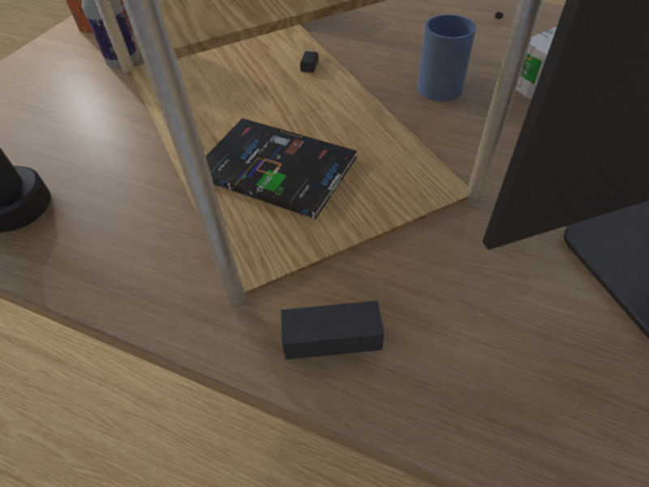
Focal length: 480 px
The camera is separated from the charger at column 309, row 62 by 72.8 centimeters.
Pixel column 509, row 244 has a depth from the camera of 52.1 centimeters.
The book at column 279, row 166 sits 58.9 centimeters from the camera.
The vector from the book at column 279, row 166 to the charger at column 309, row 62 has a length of 23.1 centimeters.
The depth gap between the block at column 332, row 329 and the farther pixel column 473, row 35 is 20.3 centimeters.
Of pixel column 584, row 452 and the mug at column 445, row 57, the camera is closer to pixel column 584, row 452.
